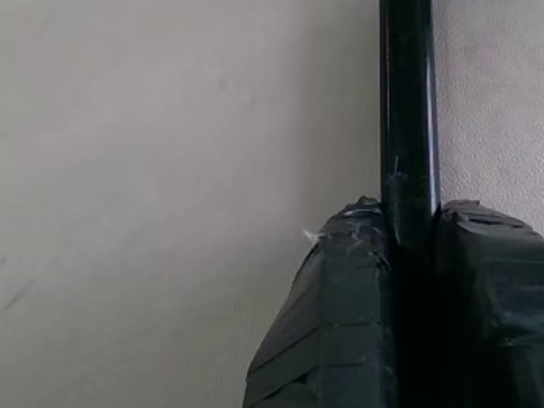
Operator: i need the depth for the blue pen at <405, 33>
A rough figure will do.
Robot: 100 mm.
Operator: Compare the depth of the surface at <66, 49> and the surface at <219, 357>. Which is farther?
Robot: The surface at <66, 49>.
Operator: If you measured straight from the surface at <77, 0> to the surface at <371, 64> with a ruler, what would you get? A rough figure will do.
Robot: 58 mm.
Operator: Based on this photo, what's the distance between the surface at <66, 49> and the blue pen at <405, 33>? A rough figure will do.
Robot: 64 mm.
